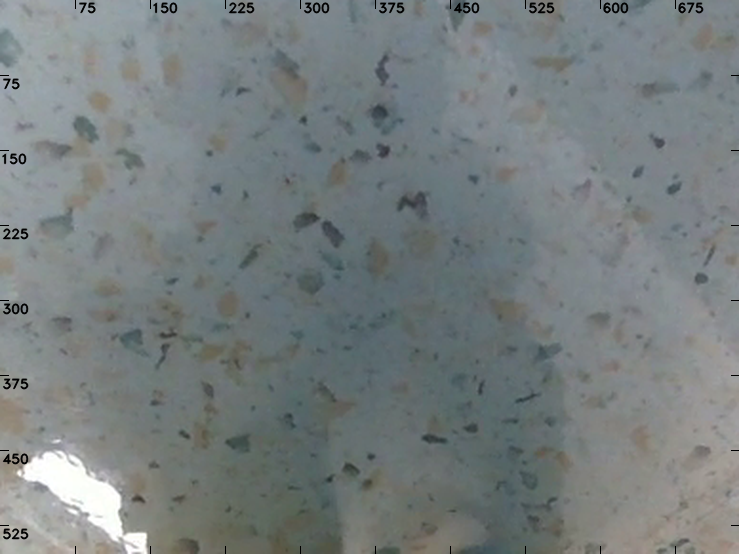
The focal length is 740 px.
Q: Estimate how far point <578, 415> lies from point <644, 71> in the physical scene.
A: 40 mm.
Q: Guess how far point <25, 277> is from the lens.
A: 79 mm.
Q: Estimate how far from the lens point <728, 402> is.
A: 90 mm.
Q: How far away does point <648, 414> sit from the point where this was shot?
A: 89 mm.
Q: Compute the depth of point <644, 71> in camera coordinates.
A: 79 mm.
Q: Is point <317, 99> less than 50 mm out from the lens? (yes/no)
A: No.
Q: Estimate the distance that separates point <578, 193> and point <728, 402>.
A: 34 mm.
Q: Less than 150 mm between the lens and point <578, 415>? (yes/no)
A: Yes.
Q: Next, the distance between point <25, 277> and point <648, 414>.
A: 73 mm.
